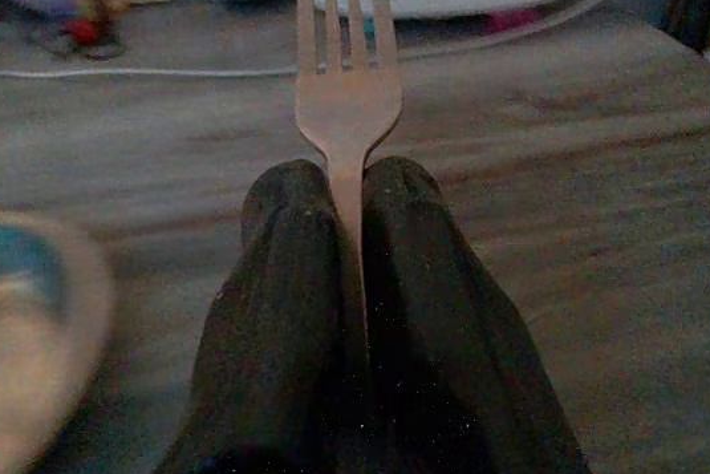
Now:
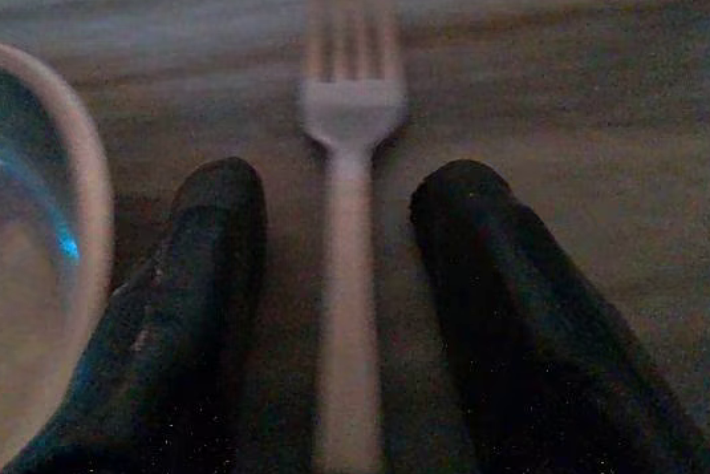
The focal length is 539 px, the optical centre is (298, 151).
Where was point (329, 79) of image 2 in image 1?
moved
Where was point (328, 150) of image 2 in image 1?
moved
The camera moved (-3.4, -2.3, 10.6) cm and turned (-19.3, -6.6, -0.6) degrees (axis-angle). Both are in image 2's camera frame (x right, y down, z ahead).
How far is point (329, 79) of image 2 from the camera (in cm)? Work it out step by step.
Match in image 1: it moved, so can't triangulate
Estimated depth ≈ 12.2 cm
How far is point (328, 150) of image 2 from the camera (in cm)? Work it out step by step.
Match in image 1: it moved, so can't triangulate
Estimated depth ≈ 11.1 cm
